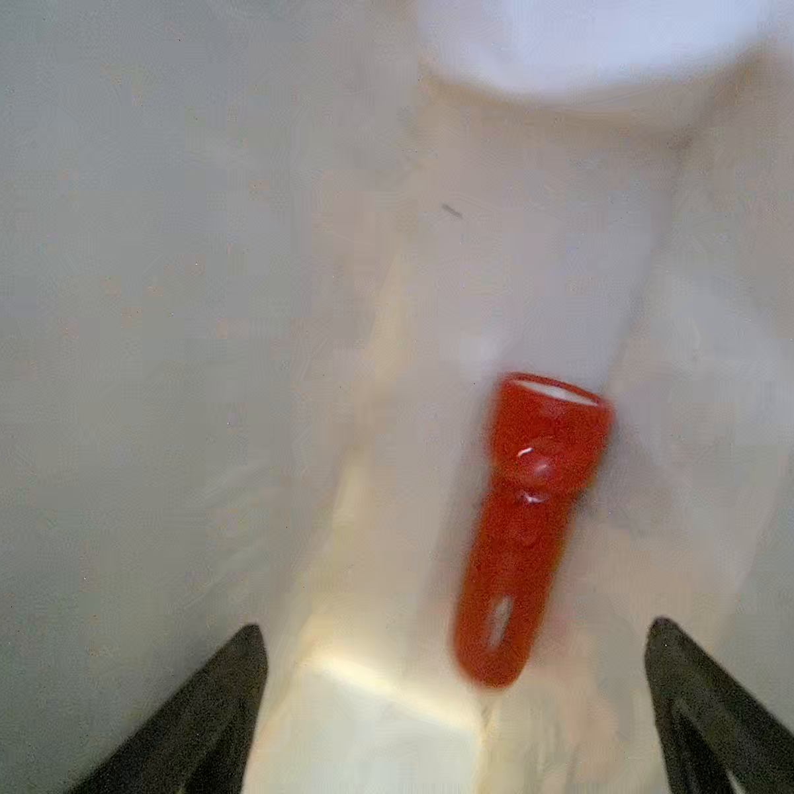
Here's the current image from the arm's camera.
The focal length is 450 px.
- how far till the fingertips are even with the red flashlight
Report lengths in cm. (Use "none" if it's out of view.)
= 7.2
